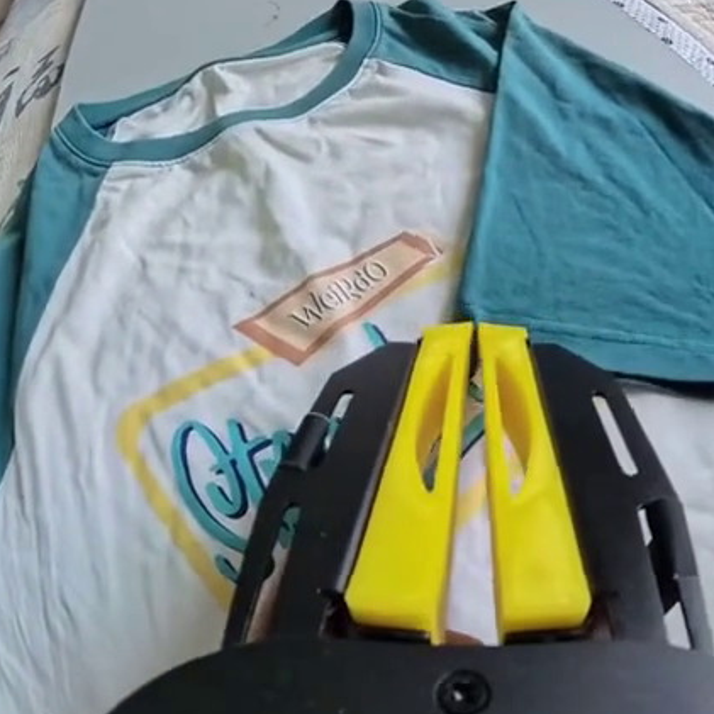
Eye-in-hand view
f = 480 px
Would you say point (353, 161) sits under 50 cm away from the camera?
Yes.

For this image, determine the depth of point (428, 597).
6.4 cm.

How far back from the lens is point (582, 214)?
21.4 cm.

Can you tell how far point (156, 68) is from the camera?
32.0 cm.

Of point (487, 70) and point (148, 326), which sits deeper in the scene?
Point (487, 70).

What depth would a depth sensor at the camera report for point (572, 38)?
28.8 cm.

